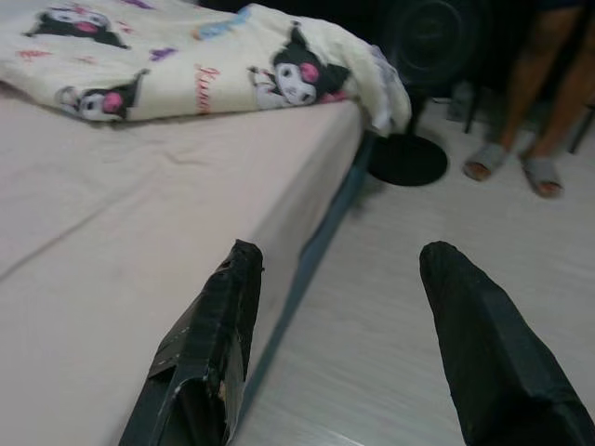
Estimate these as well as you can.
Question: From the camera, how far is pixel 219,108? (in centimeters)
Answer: roughly 78.7 cm

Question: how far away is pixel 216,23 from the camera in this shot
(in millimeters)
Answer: roughly 1059 mm

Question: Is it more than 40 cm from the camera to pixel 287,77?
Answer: yes

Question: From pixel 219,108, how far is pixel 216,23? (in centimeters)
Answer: roughly 42.7 cm

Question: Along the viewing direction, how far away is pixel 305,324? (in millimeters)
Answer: roughly 943 mm

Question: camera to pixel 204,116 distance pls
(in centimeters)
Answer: roughly 80.0 cm

